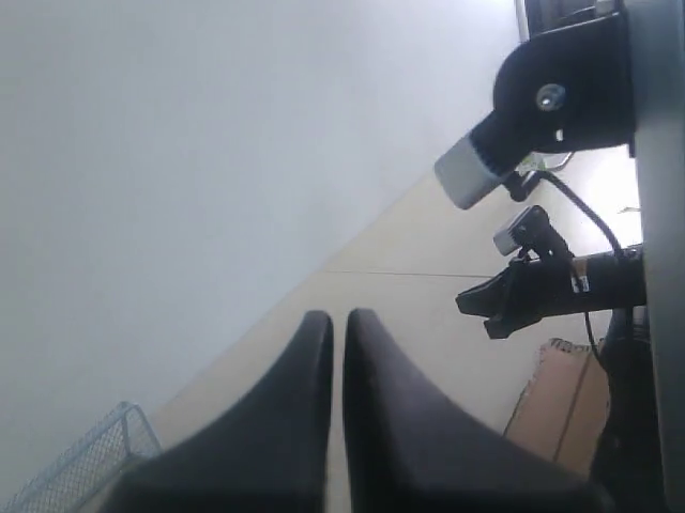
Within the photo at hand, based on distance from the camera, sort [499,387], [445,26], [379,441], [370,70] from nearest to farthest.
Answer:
1. [379,441]
2. [499,387]
3. [370,70]
4. [445,26]

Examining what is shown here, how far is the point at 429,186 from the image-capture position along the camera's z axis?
156.3cm

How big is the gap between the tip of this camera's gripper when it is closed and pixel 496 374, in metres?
0.70

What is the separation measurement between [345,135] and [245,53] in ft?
1.09

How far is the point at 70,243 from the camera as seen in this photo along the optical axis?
0.78 meters

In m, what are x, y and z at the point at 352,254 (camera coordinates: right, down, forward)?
(0.029, 0.053, 1.268)

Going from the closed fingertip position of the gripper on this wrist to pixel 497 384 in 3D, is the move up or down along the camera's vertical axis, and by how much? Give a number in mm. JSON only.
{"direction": "down", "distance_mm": 181}

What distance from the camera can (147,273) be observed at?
2.882 feet

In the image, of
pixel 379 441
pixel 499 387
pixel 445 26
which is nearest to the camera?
pixel 379 441

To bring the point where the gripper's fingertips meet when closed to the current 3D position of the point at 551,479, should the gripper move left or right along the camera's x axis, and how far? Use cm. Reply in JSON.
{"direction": "right", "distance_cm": 2.0}

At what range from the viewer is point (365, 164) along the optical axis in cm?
130.3

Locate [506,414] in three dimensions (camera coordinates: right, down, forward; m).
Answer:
(0.216, 0.236, 0.689)

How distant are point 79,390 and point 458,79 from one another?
1.32 meters

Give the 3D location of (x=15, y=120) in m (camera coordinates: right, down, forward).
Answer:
(-0.430, -0.149, 0.704)

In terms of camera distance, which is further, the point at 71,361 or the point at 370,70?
the point at 370,70

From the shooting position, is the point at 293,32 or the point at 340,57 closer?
the point at 293,32

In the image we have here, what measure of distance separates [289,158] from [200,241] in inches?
10.43

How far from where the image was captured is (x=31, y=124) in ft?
2.36

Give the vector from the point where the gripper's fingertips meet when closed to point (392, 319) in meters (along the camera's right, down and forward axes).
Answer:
(0.094, 0.127, 0.849)

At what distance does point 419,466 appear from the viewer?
0.06 meters

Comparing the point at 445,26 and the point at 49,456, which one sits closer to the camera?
the point at 49,456

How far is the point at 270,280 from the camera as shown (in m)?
1.09

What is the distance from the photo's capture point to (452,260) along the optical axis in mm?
1107

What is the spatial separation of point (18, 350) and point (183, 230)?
301 mm

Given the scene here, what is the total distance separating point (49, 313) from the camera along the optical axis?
2.523 feet

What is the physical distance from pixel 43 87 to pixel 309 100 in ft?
1.74

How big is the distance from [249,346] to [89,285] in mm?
333
